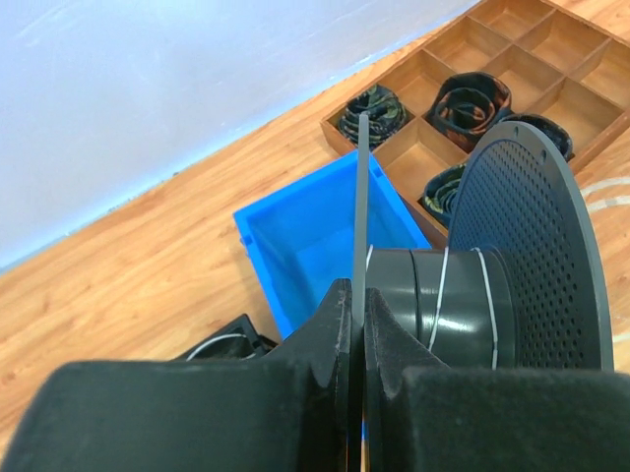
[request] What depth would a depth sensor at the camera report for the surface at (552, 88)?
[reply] Close to 48.4 cm.
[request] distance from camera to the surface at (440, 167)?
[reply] Around 52.3 cm.
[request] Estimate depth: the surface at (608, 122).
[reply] 47.0 cm or so.
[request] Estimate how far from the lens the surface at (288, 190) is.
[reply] I'd say 43.3 cm.
